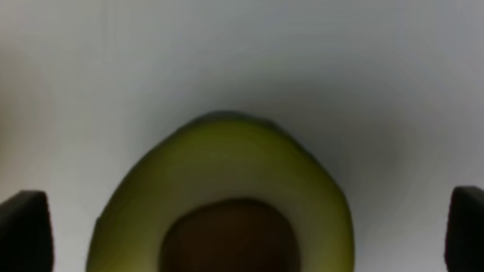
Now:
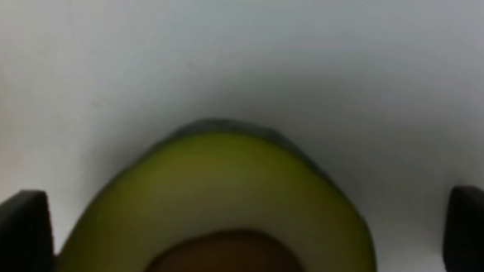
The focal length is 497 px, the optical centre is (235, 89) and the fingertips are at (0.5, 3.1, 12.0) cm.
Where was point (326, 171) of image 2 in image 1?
[311, 152]
